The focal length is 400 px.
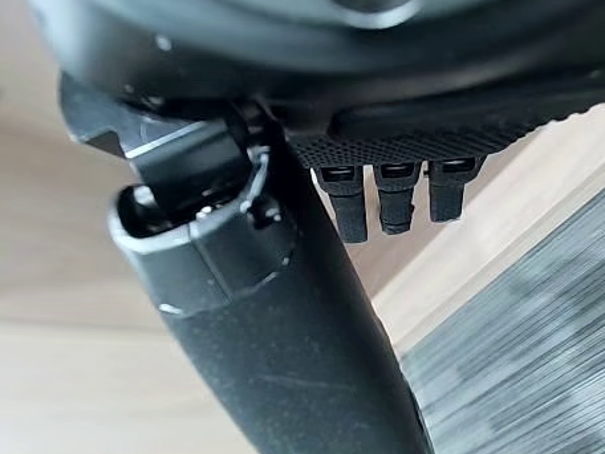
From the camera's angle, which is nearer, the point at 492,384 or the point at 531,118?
the point at 531,118

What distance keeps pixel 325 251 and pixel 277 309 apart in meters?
0.012

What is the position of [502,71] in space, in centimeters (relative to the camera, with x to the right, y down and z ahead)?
(2.7, -2.1, 5.5)

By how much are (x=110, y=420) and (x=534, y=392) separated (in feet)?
1.837

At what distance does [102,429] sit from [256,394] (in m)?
0.439

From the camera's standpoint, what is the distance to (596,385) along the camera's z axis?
0.499 m

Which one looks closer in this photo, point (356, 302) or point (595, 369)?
point (356, 302)

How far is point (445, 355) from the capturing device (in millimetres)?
677

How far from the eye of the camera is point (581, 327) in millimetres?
529

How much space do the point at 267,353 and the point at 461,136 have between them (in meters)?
0.051

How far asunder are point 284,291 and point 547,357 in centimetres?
64.0

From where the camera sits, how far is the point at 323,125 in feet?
0.225

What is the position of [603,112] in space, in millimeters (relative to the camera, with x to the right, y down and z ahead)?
(401, -154, 516)

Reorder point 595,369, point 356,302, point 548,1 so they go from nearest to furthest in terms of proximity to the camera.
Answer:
point 548,1 < point 356,302 < point 595,369

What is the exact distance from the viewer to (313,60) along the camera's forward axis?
54mm

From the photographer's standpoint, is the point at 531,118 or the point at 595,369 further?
the point at 595,369

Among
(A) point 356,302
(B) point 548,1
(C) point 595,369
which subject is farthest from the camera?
(C) point 595,369

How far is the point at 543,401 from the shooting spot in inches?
21.35

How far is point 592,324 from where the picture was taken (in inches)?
20.47

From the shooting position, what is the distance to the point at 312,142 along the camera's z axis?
76mm

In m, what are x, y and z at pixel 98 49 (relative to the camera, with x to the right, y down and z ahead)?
(-0.024, -0.021, 0.054)

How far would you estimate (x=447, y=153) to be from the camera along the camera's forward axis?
81mm
